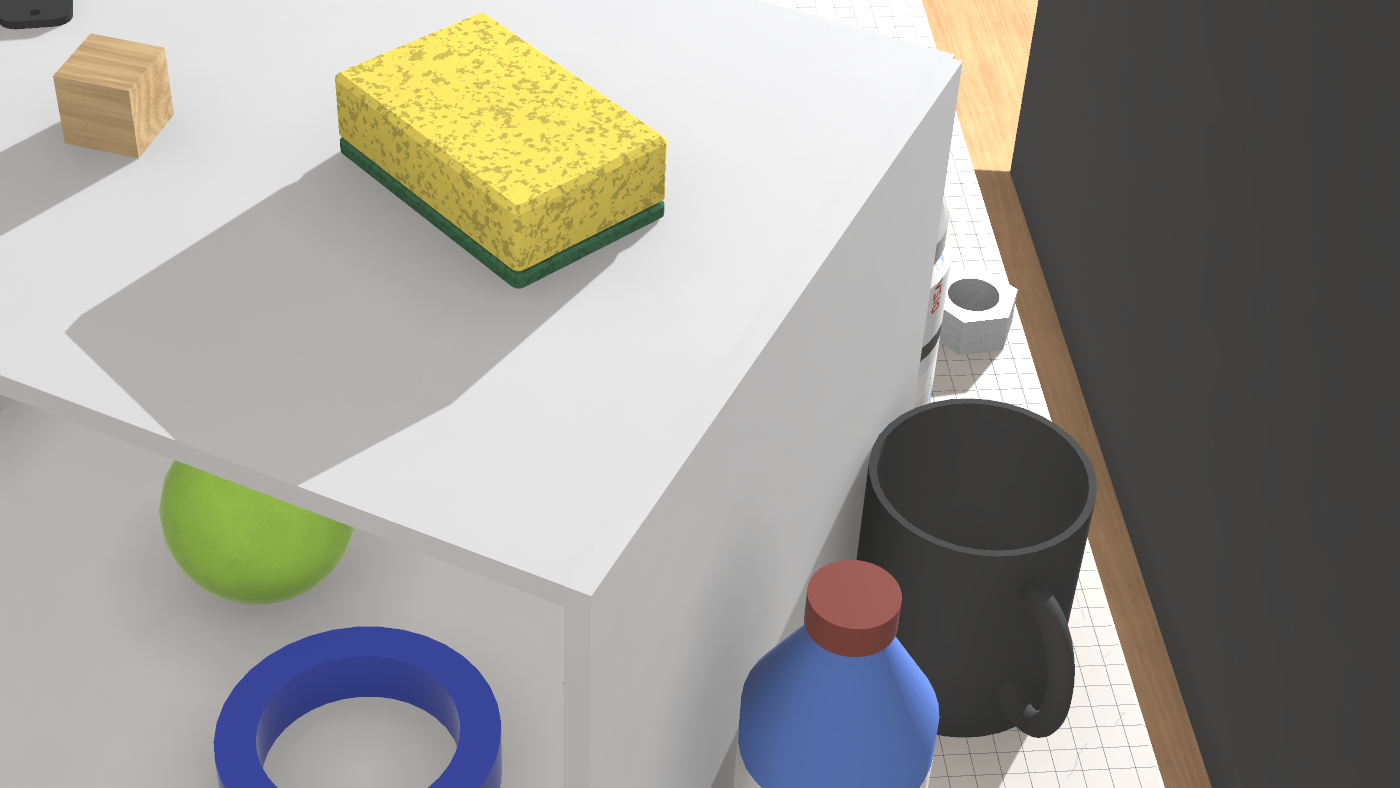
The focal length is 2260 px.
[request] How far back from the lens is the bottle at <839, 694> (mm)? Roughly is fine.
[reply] About 718 millimetres from the camera.
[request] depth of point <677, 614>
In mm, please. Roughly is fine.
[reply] Maybe 696 millimetres.
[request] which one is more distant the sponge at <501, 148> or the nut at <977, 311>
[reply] The nut is deeper.
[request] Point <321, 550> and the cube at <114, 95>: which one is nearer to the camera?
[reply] The cube at <114, 95> sits closer.
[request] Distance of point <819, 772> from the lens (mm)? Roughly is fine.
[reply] 725 millimetres or so.
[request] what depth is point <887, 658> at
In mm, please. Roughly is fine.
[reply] About 722 millimetres.
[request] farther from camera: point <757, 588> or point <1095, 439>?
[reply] point <1095, 439>
